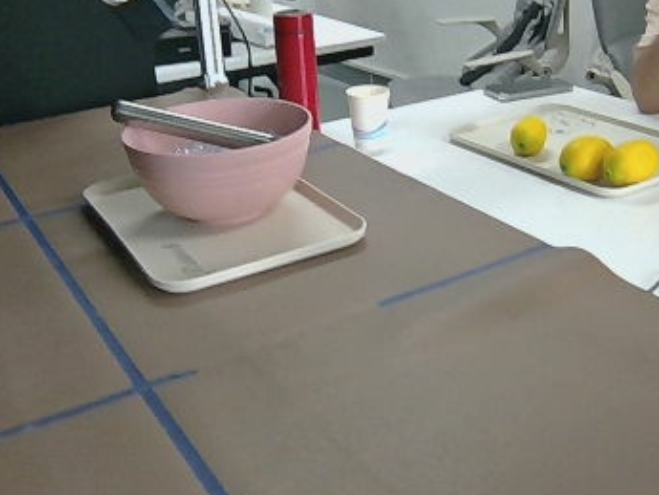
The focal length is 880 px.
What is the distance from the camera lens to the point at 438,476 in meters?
0.548

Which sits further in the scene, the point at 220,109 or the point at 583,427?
the point at 220,109

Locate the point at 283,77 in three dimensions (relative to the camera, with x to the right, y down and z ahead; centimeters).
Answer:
(-7.3, -27.2, 140.2)

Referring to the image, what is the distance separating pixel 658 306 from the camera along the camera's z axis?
714 millimetres

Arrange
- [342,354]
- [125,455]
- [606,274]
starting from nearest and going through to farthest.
[125,455]
[342,354]
[606,274]

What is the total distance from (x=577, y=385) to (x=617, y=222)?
53.8cm

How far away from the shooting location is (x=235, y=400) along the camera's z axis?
0.640 meters

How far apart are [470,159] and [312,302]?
26.24 inches

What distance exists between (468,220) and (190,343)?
32.8 centimetres

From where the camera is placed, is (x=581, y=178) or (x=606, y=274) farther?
(x=581, y=178)

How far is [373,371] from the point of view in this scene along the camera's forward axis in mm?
659

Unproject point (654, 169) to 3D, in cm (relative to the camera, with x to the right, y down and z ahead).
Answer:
(44.5, -10.7, 118.9)

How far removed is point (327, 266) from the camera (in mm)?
824

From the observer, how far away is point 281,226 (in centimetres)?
90.6

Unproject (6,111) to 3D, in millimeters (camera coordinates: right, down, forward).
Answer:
(-487, -206, 1351)

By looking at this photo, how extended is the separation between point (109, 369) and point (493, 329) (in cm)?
29.9

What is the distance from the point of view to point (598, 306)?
722mm

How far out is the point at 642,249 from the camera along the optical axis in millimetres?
1039

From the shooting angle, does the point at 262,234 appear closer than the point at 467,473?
No

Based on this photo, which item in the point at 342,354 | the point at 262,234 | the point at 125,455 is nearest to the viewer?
the point at 125,455

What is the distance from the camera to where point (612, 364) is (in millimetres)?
646

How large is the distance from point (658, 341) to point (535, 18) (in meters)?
2.179

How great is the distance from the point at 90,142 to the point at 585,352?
0.806 meters
